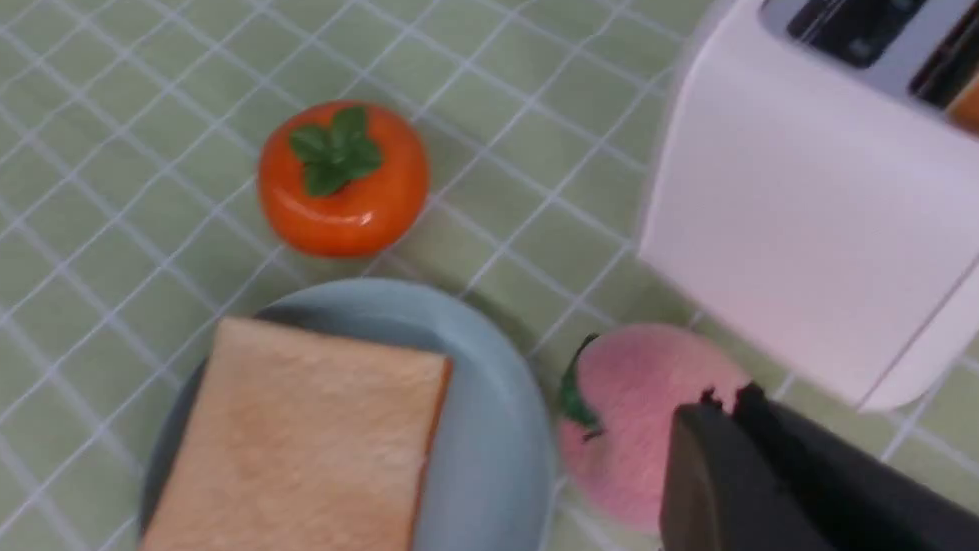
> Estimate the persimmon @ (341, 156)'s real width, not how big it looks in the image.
8.7 centimetres
